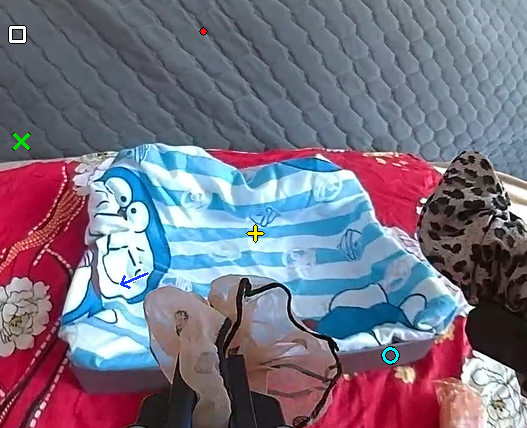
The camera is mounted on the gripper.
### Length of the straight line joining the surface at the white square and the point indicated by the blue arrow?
48.6 cm

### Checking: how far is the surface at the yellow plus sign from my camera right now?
41.6 cm

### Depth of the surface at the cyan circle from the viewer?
27.7 cm

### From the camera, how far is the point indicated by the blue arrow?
32.5 cm

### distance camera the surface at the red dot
56.1 cm

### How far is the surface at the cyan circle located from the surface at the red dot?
55.4 cm

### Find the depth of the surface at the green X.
53.4 cm

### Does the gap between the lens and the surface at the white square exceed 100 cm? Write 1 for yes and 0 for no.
0

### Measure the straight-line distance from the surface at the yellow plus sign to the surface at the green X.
45.9 cm

